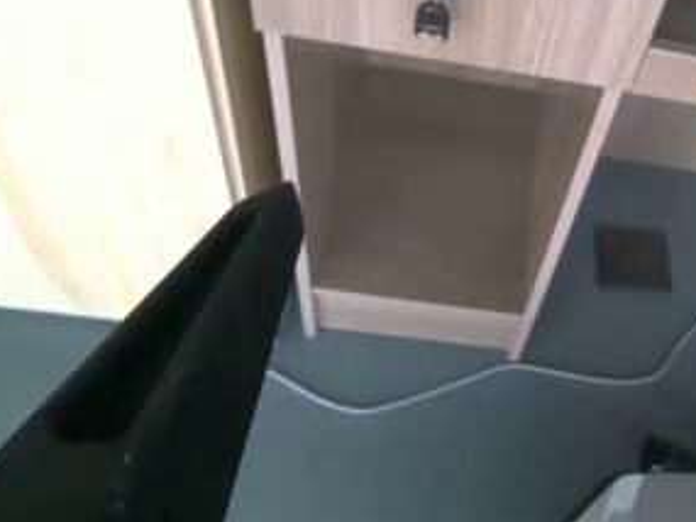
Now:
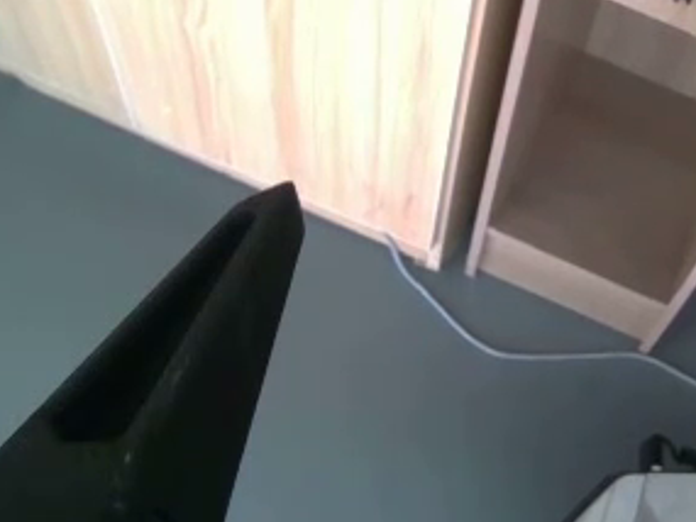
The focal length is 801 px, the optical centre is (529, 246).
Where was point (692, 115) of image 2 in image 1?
[497, 103]
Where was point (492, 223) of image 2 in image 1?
[316, 283]
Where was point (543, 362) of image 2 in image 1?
[413, 405]
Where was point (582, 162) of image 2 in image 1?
[396, 186]
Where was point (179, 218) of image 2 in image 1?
out of view
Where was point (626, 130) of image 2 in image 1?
[434, 137]
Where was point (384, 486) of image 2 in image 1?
out of view
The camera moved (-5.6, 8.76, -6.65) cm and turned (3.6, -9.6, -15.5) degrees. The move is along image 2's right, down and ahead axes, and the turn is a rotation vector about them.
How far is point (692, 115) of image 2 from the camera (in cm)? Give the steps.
Match in image 1: (497, 103)
Lens distortion: small
Corrected for the turn = (497, 103) rotated by (-3.6, 9.6, 15.5) degrees = (663, 167)
Disparity in y = 167 - 115 = 52 px
Pixels from centre = 167 - 246 = -79 px
Depth = (focal length * move down - pixels from centre * move ahead) / disparity = (801 * 8.76 - (-79) * (-6.65)) / 52 = (7016.76 - 525.35) / 52 = 6491.41 / 52 = 124.8 cm
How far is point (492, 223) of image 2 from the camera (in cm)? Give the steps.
Match in image 1: (316, 283)
Lens distortion: small
Corrected for the turn = (316, 283) rotated by (-3.6, 9.6, 15.5) degrees = (444, 292)
Disparity in y = 292 - 223 = 69 px
Pixels from centre = 292 - 246 = 46 px
Depth = (focal length * move down - pixels from centre * move ahead) / disparity = (801 * 8.76 - 46 * (-6.65)) / 69 = (7016.76 - (-305.9)) / 69 = 7322.66 / 69 = 106.1 cm
